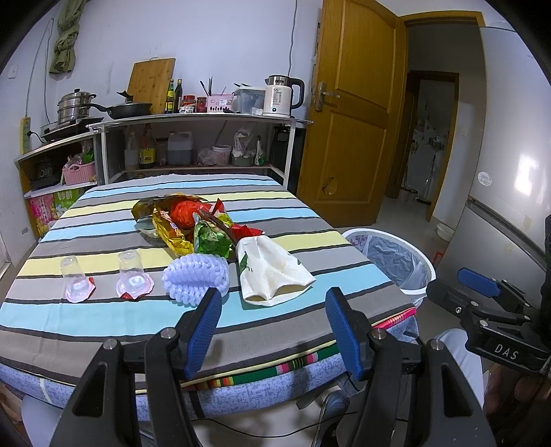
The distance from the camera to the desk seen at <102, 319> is 15.1 centimetres.
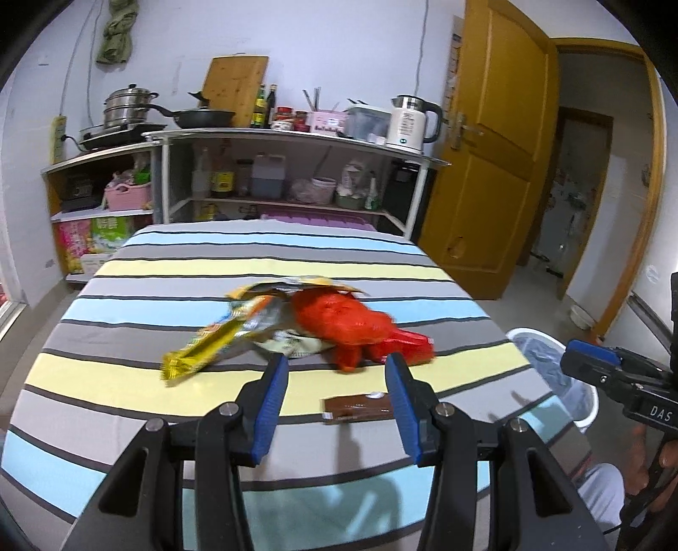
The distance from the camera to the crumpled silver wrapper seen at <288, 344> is 21.9 centimetres.
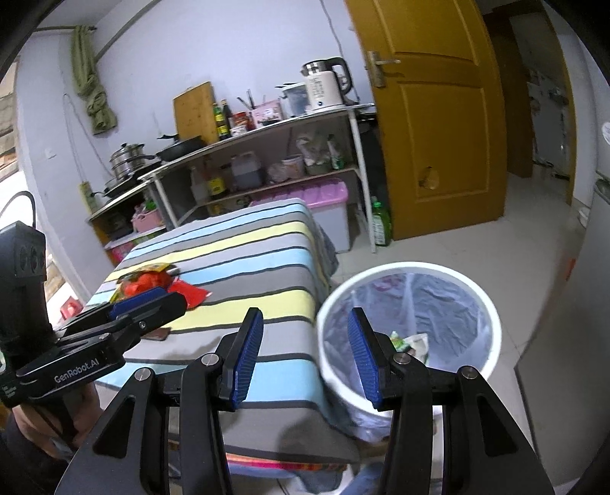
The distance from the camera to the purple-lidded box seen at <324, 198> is 107.8 centimetres.
